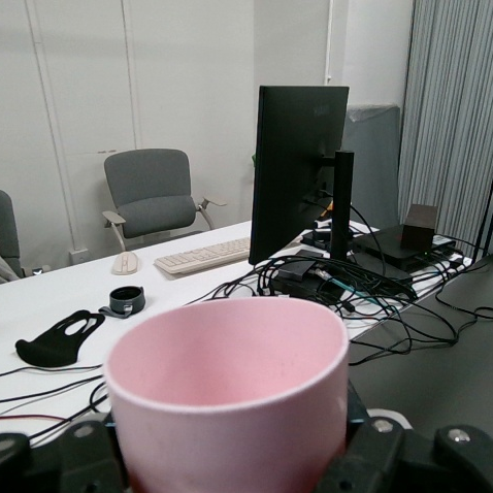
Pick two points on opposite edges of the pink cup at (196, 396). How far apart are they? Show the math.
True span: about 6.0 cm
Edge pixels: (109, 396), (347, 396)
Apparent span = 347 - 109 = 238 px
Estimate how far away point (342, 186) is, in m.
0.904
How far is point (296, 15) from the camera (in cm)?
215.6
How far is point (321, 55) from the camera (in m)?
2.108
